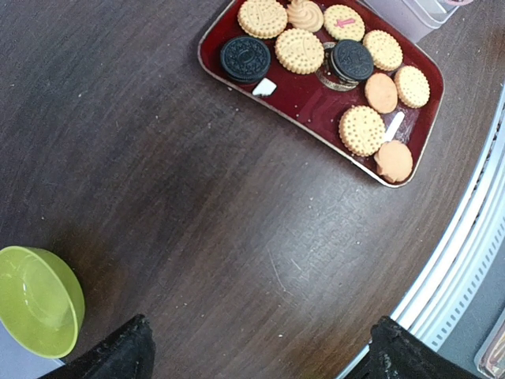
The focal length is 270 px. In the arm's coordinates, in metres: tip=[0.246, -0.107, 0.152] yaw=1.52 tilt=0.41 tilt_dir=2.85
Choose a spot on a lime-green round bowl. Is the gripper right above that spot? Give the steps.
Lime-green round bowl: at (41, 292)
Spot straight below the gripper: (245, 252)
Offset right in the image ≈ -0.220 m
Offset up in the image ≈ -0.051 m
Image right, in the arm's axes = (cos(yaw), sin(yaw)) = (cos(1.52), sin(1.52)) = (0.051, 0.999)
Image up, in the arm's axes = (-sin(yaw), cos(yaw)) = (-0.999, 0.051)
Move = offset right · image right + offset up · image up = -0.220 · (0.051, 0.999) + (-0.051) · (-0.999, 0.051) = (0.040, -0.222) m
New position = tip + move = (0.246, -0.107) + (0.040, -0.222) = (0.286, -0.329) m
Length of the move = √(0.040² + (-0.222)²) = 0.226 m
Lined up (within 0.02 m)? 0.226 ≥ 0.02, so no
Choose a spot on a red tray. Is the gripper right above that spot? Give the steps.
Red tray: at (314, 106)
Spot straight below the gripper: (245, 252)
Offset right in the image ≈ 0.062 m
Offset up in the image ≈ 0.134 m
Image right, in the arm's axes = (cos(yaw), sin(yaw)) = (cos(1.52), sin(1.52)) = (0.051, 0.999)
Image up, in the arm's axes = (-sin(yaw), cos(yaw)) = (-0.999, 0.051)
Move = offset right · image right + offset up · image up = 0.062 · (0.051, 0.999) + 0.134 · (-0.999, 0.051) = (-0.131, 0.069) m
New position = tip + move = (0.246, -0.107) + (-0.131, 0.069) = (0.115, -0.038) m
Length of the move = √((-0.131)² + 0.069²) = 0.148 m
Lined up (within 0.02 m)? 0.148 ≥ 0.02, so no
